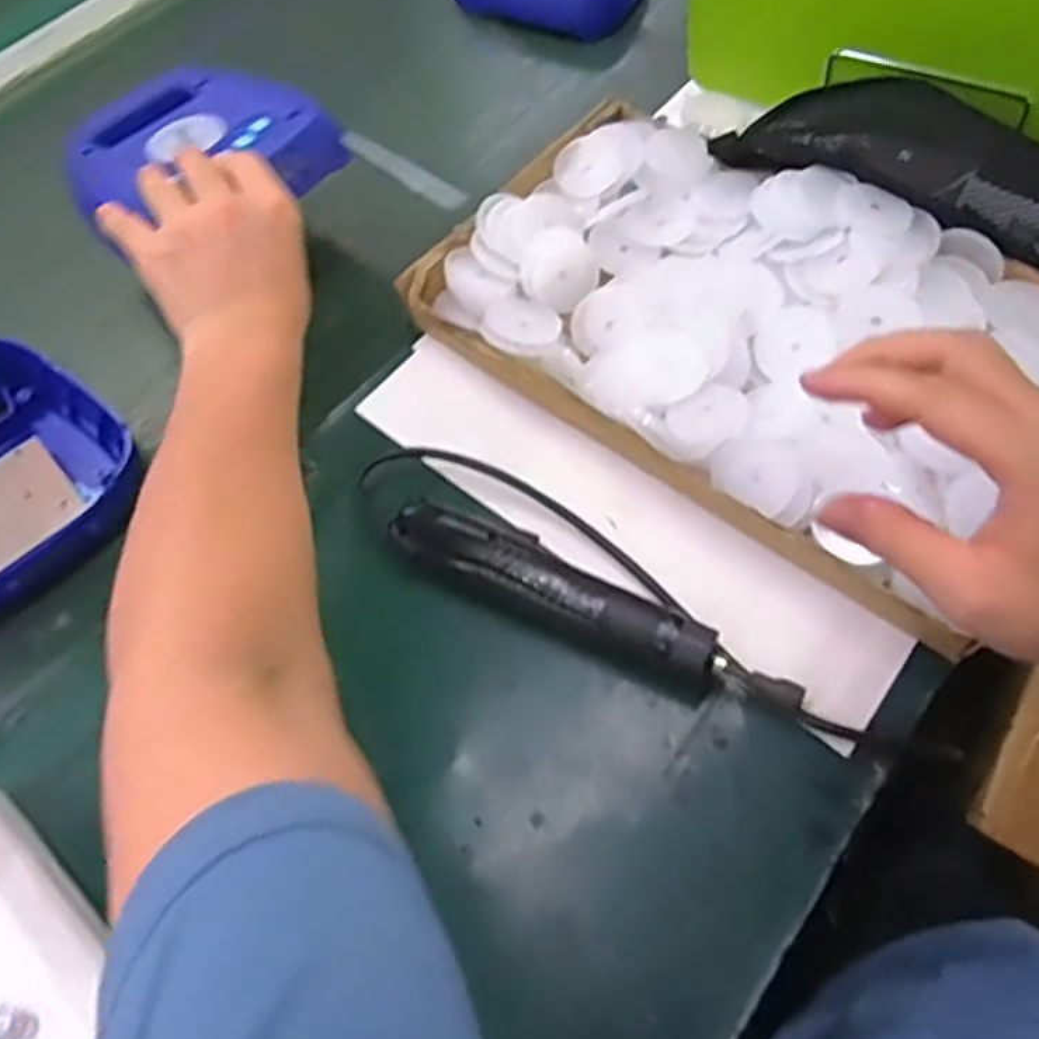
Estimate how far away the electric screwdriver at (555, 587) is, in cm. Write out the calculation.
Edge pixels: (393, 516), (716, 666)
Actual size parallel to the image plane ~ 20.1 cm
Apparent size = sqrt((716 - 393)**2 + (666 - 516)**2) = 356 px
Focal length ~ 910 px
Distance from the camera = focal length * actual size / apparent size = 910 * 20.1 / 356 = 51.4 cm
